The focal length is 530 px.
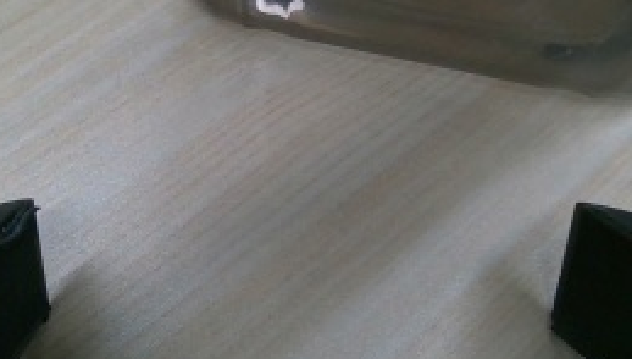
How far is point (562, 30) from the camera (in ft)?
0.458

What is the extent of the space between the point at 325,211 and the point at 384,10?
2.25 inches

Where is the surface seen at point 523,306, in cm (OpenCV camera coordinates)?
(3.9, 2.5, 10.6)

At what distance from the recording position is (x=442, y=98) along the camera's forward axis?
0.127 meters

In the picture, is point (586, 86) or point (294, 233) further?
point (586, 86)

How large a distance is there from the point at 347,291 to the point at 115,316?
0.044 metres

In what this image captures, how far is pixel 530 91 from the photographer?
0.131 meters

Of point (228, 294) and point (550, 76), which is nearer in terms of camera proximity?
point (228, 294)

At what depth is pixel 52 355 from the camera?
91 millimetres

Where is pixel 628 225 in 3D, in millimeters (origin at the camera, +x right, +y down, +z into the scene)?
(45, 7, 82)

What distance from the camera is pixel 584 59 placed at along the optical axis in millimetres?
136

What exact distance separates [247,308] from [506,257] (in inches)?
2.07

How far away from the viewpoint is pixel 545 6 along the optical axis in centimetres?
14.3

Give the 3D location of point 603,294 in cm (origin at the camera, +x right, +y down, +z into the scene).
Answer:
(4.2, 1.7, 8.4)

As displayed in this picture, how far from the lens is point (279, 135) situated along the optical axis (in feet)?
0.385

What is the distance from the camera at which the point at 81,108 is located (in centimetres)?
11.4

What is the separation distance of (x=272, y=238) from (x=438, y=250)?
0.109ft

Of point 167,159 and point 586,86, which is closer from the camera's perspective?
point 167,159

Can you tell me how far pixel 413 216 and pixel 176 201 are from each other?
0.049 m

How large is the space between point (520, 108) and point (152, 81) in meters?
0.085

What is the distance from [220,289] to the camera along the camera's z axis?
0.329 ft
